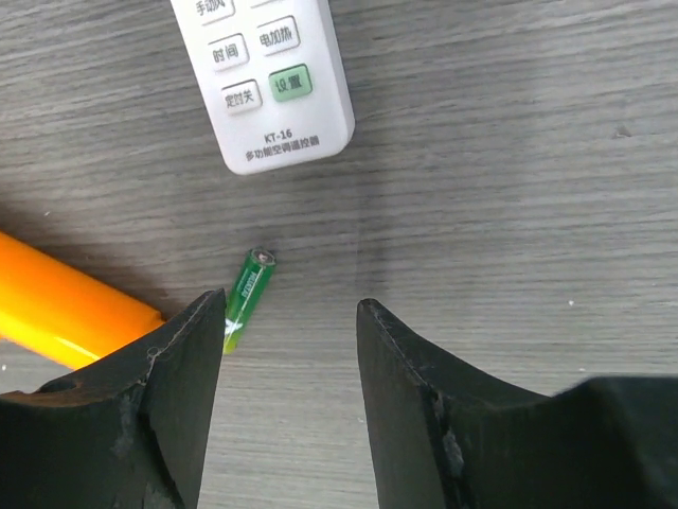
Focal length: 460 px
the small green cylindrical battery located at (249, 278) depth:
152 millimeters.
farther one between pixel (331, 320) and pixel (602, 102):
Pixel (331, 320).
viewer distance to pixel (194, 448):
105 millimeters.
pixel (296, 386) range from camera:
179 millimeters.
